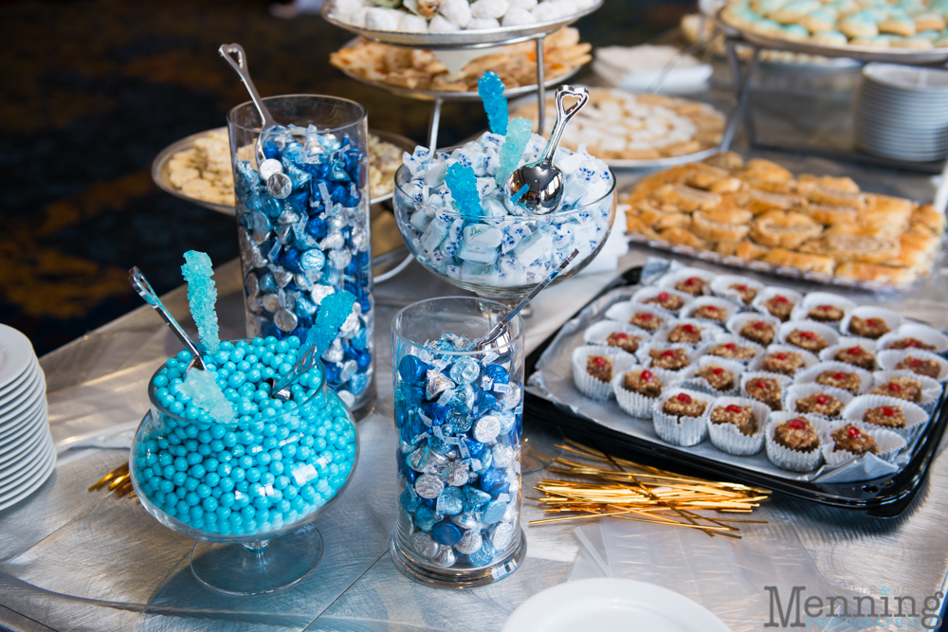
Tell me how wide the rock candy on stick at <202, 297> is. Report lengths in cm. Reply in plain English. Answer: That'd be about 2.3 cm.
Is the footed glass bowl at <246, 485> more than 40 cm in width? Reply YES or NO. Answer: NO.
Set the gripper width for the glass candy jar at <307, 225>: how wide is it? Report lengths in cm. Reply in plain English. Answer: About 11.9 cm across.
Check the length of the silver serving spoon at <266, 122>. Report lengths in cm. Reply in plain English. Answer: That's around 14.5 cm.
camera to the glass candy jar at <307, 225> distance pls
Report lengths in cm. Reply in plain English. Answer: That's 110.0 cm.
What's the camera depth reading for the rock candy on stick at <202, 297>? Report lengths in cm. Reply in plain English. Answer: 96.4 cm or so.
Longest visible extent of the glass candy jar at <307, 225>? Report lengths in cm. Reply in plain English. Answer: Around 29.0 cm long.
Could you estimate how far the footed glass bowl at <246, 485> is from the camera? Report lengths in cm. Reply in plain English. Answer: It's about 94.3 cm away.
